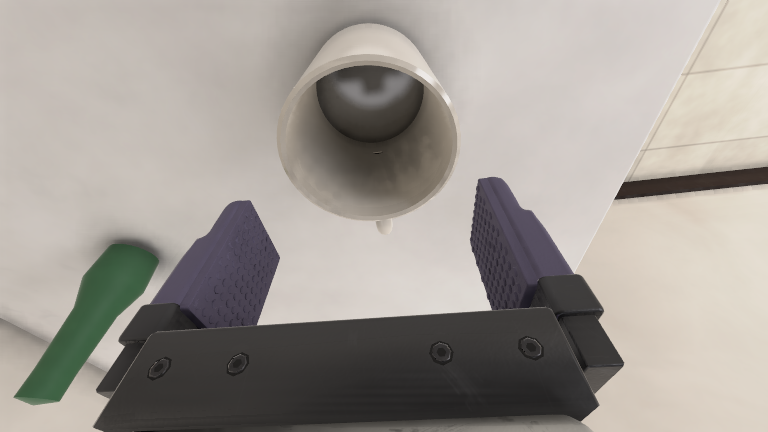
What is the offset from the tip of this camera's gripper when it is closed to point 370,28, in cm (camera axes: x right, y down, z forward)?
(0.0, -11.1, 3.4)

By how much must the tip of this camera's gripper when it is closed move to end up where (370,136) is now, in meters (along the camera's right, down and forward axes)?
(-0.003, -0.067, 0.101)

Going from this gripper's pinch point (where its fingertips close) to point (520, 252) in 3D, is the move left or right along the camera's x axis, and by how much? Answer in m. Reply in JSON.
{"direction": "right", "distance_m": 0.048}

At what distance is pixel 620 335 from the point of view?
0.839 metres

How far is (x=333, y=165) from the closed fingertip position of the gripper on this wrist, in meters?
0.077

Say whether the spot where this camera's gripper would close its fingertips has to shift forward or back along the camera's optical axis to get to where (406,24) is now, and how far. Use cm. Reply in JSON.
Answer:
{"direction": "forward", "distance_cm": 5.6}

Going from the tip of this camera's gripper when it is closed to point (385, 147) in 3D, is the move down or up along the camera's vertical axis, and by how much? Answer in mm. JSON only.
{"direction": "up", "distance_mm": 57}

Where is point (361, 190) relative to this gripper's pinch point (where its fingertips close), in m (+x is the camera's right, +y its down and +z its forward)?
(-0.007, -0.020, 0.057)

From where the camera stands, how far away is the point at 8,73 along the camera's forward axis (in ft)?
0.651

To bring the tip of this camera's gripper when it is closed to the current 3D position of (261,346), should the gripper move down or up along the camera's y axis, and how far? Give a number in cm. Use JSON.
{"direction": "down", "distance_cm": 2.6}

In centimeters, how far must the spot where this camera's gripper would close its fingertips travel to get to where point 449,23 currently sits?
15.0

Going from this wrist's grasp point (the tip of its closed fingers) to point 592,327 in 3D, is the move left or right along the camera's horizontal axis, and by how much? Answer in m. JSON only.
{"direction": "right", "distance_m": 0.056}

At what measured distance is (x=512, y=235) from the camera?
0.090m

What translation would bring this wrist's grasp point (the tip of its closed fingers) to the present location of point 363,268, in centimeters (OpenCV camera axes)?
(-1.8, 6.2, 22.3)

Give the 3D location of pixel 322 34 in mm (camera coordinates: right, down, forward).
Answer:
(-41, -120, 189)

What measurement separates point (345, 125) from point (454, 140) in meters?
0.113

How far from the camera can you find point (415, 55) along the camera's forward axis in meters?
0.142

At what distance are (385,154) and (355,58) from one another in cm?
10.8

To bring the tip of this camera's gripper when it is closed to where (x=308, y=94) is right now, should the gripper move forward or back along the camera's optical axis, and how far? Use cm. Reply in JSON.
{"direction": "forward", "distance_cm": 4.8}

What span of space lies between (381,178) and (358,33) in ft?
0.280
